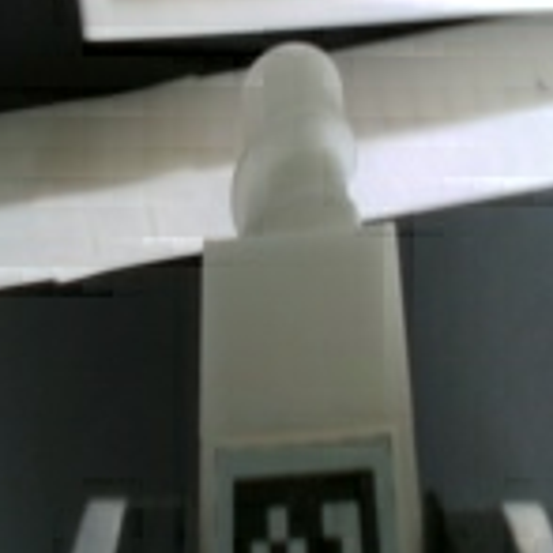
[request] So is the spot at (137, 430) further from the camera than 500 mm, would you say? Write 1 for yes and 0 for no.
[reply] 0
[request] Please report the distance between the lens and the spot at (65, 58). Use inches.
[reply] About 8.1 in.
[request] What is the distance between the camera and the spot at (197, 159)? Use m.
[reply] About 0.195 m.
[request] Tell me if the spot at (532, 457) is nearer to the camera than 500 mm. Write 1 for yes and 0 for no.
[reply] 1
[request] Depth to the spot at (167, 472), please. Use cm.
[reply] About 30.7 cm.
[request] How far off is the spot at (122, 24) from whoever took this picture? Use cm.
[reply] About 16.6 cm.
